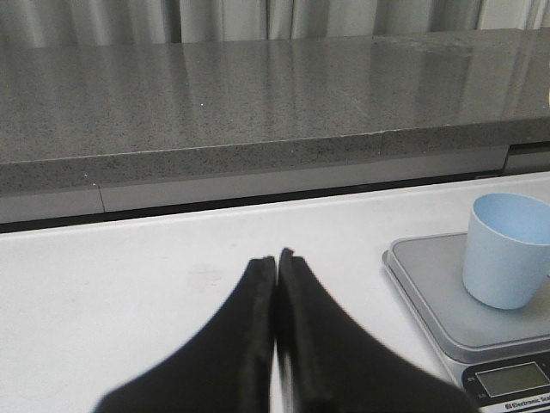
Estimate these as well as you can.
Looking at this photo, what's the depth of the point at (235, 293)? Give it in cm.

9.8 cm, roughly.

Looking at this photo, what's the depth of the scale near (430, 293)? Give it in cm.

39.3 cm, roughly.

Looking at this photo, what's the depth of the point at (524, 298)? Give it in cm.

36.5 cm, roughly.

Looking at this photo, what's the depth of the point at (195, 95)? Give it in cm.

69.6 cm, roughly.

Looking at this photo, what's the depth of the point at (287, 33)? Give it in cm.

108.4 cm, roughly.

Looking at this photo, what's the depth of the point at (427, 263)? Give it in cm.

42.9 cm, roughly.

